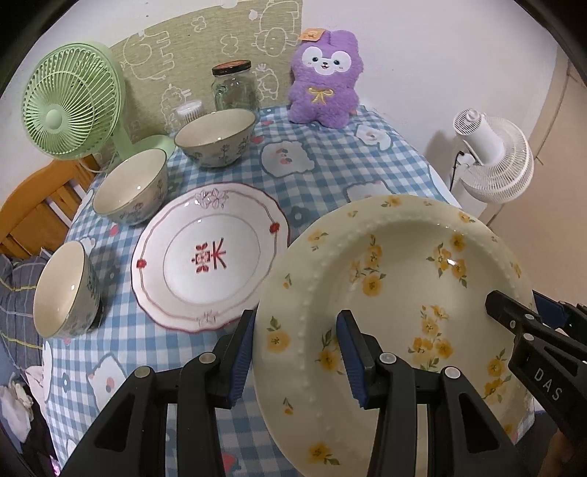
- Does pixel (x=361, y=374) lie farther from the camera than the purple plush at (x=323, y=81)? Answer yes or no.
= No.
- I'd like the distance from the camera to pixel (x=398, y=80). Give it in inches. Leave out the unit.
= 15.8
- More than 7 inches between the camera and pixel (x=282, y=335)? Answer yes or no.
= No.
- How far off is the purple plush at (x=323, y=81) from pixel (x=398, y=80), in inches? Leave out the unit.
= 10.5
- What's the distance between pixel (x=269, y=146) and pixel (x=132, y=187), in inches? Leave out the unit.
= 9.2
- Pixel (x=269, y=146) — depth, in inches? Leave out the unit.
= 13.8
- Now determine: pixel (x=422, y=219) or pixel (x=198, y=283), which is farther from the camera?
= pixel (x=198, y=283)
